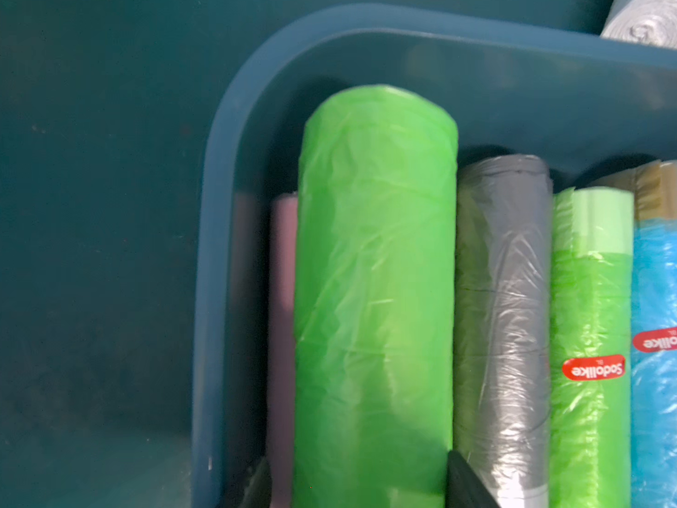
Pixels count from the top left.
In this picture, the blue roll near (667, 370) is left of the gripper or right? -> right
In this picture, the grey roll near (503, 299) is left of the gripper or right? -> right
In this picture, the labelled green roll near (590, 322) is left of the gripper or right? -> right
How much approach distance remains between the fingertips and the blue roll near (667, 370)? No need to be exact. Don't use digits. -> four centimetres
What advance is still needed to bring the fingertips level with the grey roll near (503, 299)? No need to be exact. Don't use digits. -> five centimetres
